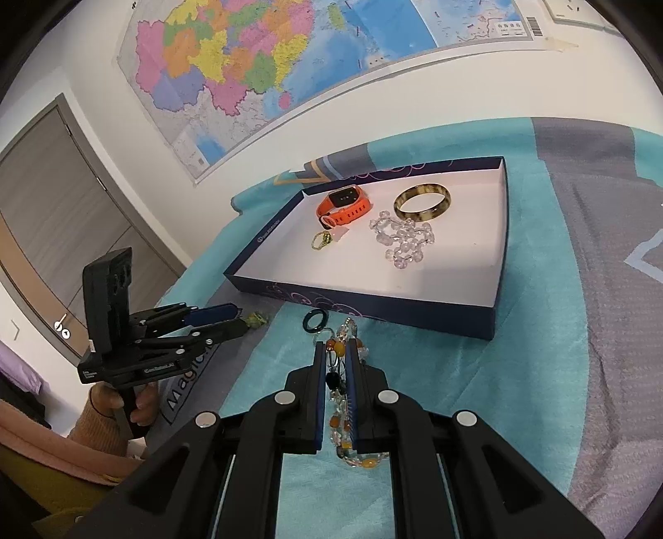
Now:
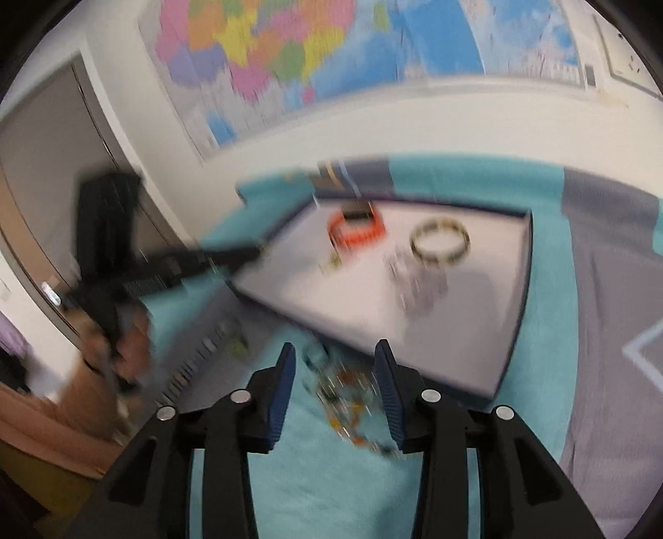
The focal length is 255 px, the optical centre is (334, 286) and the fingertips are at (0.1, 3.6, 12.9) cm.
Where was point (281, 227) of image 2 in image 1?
[275, 222]
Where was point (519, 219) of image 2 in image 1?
[495, 169]
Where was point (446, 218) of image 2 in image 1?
[426, 184]
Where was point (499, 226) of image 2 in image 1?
[476, 178]
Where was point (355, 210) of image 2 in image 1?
[340, 190]
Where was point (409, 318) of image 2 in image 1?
[401, 268]
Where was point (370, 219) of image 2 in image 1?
[355, 196]
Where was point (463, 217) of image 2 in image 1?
[441, 178]
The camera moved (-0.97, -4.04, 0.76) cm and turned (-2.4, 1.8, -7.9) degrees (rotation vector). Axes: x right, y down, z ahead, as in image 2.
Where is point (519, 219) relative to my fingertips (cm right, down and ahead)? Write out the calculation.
Match in image 1: (495, 169)
Lens distortion: too large to triangulate
Estimated depth ≈ 19.4 cm
Right of the camera ≈ 18.1 cm
Down from the camera ≈ -6.5 cm
Offset = (right, down, depth) - fingertips = (18.1, -6.5, 19.4) - (0.1, 3.6, 12.9) = (18.0, -10.1, 6.5) cm
Would the fingertips close on that exact spot? no
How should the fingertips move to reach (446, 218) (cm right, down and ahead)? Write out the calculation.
Match in image 1: (426, 184)
Lens distortion: too large to triangulate
Estimated depth ≈ 24.6 cm
Right of the camera ≈ 11.9 cm
Down from the camera ≈ -7.2 cm
Offset = (right, down, depth) - fingertips = (11.9, -7.2, 24.6) - (0.1, 3.6, 12.9) = (11.8, -10.8, 11.7) cm
Would the fingertips close on that exact spot? no
